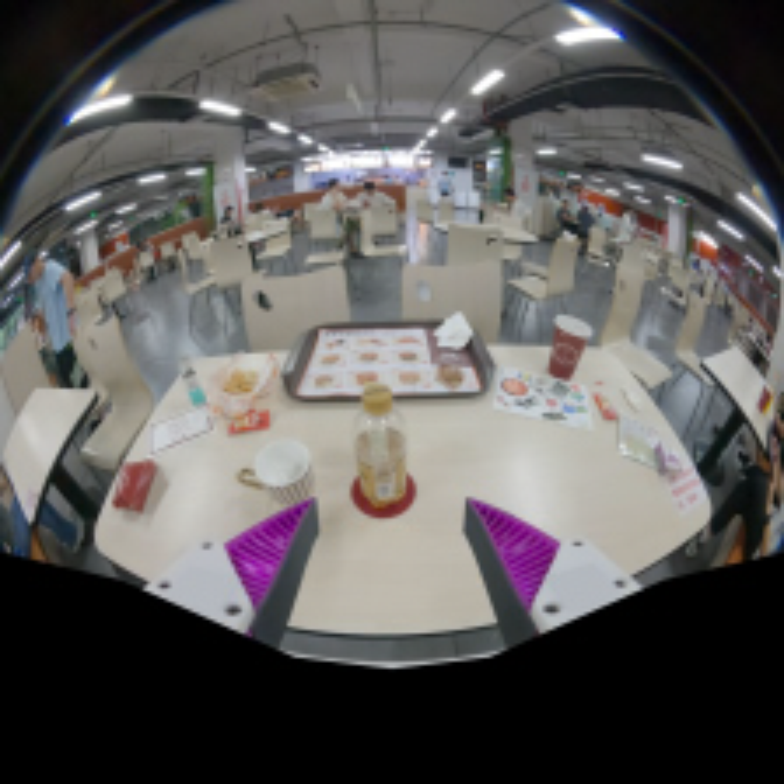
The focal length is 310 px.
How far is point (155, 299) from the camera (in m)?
3.850
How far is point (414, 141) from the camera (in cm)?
544.1
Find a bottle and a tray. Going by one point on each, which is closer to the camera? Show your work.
Bottle: pixel (379, 432), depth: about 30.0 cm
Tray: pixel (474, 355), depth: about 64.6 cm
Comparison: 30.0 < 64.6
Answer: bottle
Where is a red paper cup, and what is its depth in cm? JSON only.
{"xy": [568, 337], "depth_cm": 53.5}
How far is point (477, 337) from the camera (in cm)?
67.8
